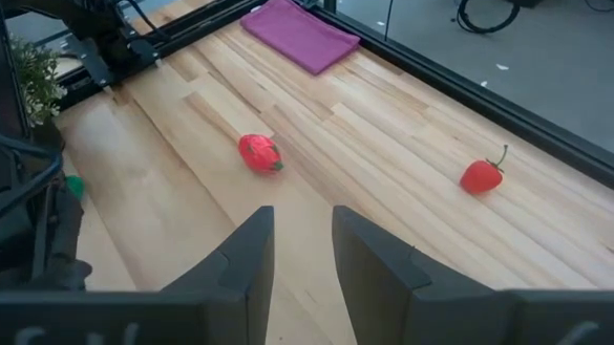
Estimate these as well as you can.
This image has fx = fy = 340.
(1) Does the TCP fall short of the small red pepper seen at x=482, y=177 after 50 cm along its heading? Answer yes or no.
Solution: No.
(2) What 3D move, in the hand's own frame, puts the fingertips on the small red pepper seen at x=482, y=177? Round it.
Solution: Right: 25 cm, down: 12 cm and forward: 29 cm.
